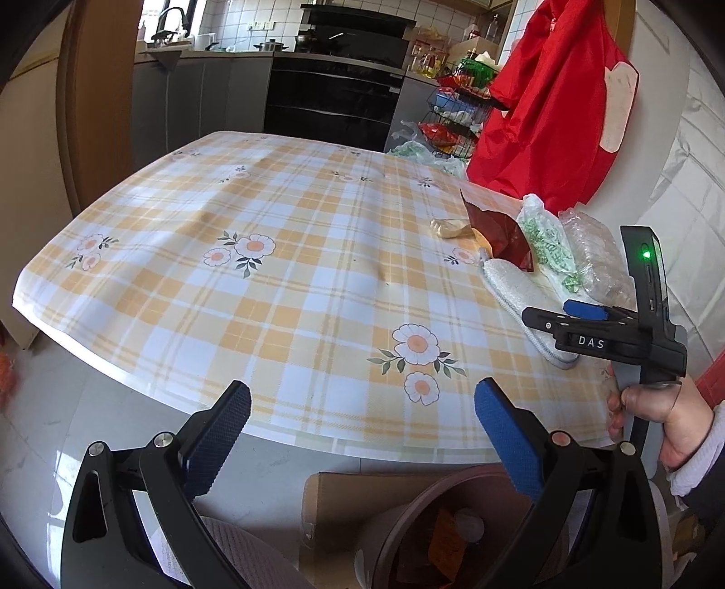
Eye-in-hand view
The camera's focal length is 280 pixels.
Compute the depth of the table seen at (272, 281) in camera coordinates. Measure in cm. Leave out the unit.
22.3
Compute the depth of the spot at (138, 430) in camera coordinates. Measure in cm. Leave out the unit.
45.7
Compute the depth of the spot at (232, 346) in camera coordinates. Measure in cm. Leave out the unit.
17.3
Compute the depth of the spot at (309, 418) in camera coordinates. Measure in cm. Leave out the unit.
15.3
